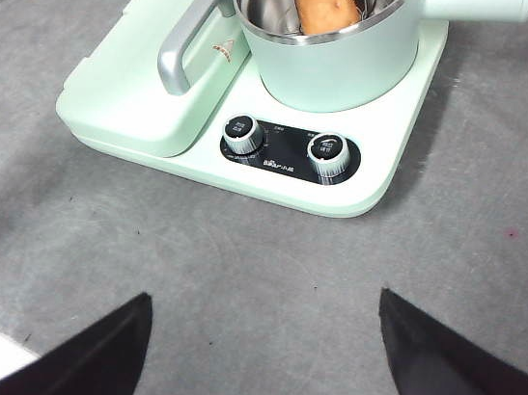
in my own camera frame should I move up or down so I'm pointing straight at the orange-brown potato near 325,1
up

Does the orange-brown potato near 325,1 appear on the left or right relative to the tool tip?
right

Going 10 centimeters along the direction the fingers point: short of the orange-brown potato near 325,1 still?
yes

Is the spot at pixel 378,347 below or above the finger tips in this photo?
below

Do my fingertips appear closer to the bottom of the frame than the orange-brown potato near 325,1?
yes

